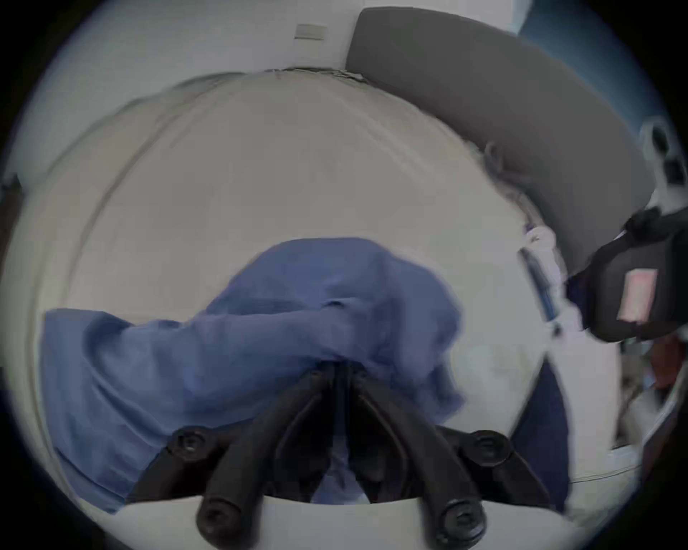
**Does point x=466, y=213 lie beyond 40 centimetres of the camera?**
Nope

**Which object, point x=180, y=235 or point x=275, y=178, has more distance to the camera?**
Point x=275, y=178

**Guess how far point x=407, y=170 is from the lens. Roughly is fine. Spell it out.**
Twenty-nine centimetres

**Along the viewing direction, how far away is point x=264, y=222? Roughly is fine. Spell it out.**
Eighteen centimetres

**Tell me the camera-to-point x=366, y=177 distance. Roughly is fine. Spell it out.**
Twenty-five centimetres

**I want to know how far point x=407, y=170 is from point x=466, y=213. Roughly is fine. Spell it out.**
Twelve centimetres

